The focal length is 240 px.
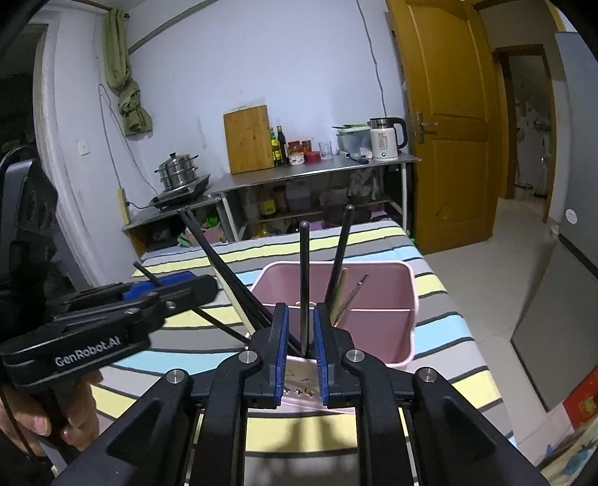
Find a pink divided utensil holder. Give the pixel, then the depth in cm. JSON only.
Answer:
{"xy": [377, 278], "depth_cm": 22.4}

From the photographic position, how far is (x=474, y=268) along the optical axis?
1.301 m

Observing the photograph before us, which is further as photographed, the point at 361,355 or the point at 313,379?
the point at 313,379

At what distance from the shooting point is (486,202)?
1375 mm

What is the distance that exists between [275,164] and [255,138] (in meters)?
0.224

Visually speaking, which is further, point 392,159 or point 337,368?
point 392,159

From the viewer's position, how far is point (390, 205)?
1471 mm

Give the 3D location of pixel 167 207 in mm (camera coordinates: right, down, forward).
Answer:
(-788, -218, 1253)

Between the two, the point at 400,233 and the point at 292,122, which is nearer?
the point at 400,233

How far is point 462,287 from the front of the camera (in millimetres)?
1196

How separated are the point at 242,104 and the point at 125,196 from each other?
3.272 ft

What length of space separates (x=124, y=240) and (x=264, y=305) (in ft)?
4.828

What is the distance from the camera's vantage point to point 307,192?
5.054 feet

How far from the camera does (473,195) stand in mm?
1348

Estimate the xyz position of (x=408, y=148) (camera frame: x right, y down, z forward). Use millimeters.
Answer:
(665, -581, 1258)

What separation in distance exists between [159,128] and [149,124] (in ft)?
0.296

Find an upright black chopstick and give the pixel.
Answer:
(303, 278)

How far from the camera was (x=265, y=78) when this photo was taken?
1.296m

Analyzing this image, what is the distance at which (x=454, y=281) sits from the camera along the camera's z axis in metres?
1.258
